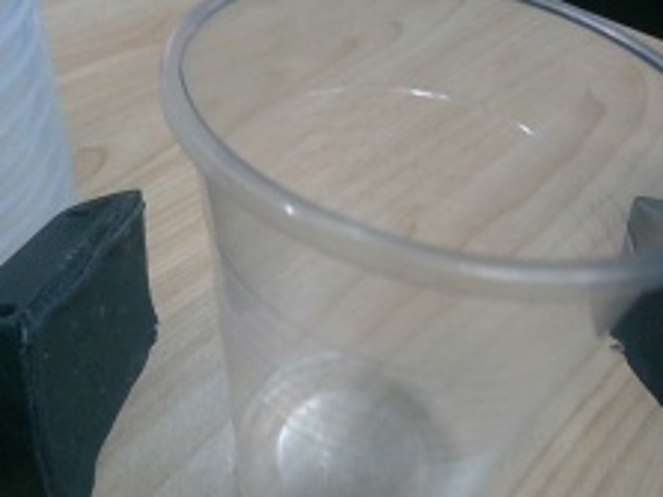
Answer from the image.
**The point at (661, 441) and the point at (275, 483): which one is nearer to the camera?**
The point at (275, 483), I think.

**the camera and the point at (132, 159) more than 16 centimetres apart?**
Yes

**Find the depth of the point at (22, 441). I need it in centimetres. No need to be exact.**
The camera is 7 centimetres from the point at (22, 441).

**How far off is the point at (57, 90) from whoever took this picture? I need it in centimetres. No need to be exact.**
It's roughly 24 centimetres from the lens.

**I'd like the distance from the camera to the point at (289, 495). I need it in centimetres. No need to be exact.**
Depth: 11 centimetres.

